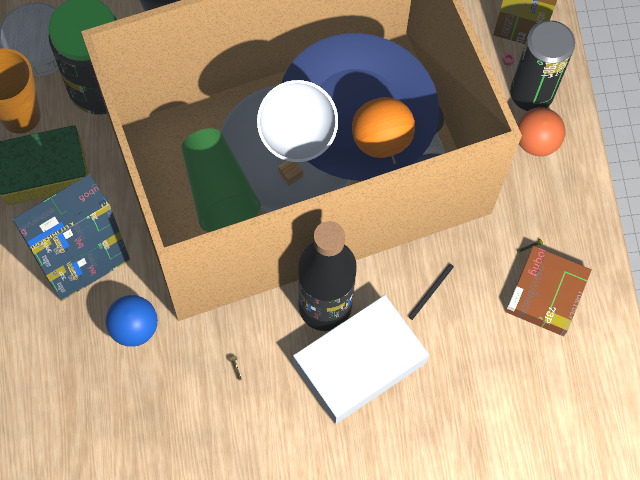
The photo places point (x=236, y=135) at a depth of 153 cm.
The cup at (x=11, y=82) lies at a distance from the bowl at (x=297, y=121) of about 36 cm.
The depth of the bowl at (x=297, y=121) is 139 cm.
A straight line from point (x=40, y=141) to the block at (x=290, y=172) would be 29 cm long.
